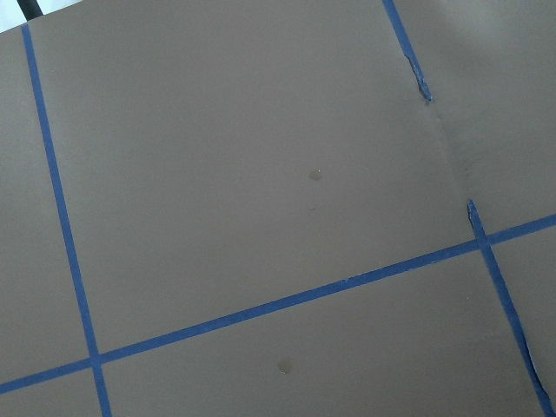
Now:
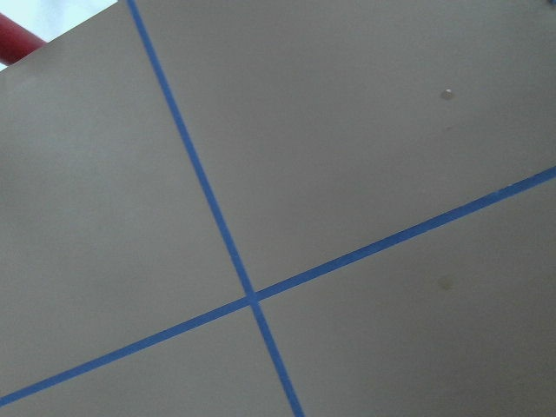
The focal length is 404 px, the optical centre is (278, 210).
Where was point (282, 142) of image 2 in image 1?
[149, 199]
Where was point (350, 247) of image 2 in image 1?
[200, 318]
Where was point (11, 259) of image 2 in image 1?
out of view
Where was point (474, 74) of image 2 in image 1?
[341, 158]
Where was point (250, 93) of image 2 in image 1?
[124, 144]
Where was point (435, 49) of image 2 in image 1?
[309, 127]
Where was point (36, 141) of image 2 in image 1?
out of view
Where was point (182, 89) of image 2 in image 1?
[57, 130]
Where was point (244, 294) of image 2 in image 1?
[88, 355]
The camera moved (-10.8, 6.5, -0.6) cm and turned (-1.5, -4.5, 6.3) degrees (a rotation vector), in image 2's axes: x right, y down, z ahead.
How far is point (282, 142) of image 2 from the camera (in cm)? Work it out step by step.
In image 1: (149, 199)
Lens distortion: small
Corrected for the turn = (149, 199) rotated by (1.5, 4.5, -6.3) degrees = (182, 201)
Shift in x = 182 - 282 = -100 px
Pixels from centre = 182 - 278 = -96 px
Depth = (focal length * move right - pixels from centre * move ahead) / shift = (404 * (-10.8) - (-96) * (-0.6)) / (-100) = (-4363.2 - 57.6) / (-100) = -4420.8 / (-100) = 44.2 cm
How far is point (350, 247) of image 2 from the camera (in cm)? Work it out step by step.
In image 1: (200, 318)
Lens distortion: small
Corrected for the turn = (200, 318) rotated by (1.5, 4.5, -6.3) degrees = (244, 312)
Shift in x = 244 - 350 = -106 px
Pixels from centre = 244 - 278 = -34 px
Depth = (focal length * move right - pixels from centre * move ahead) / shift = (404 * (-10.8) - (-34) * (-0.6)) / (-106) = (-4363.2 - 20.4) / (-106) = -4383.6 / (-106) = 41.4 cm
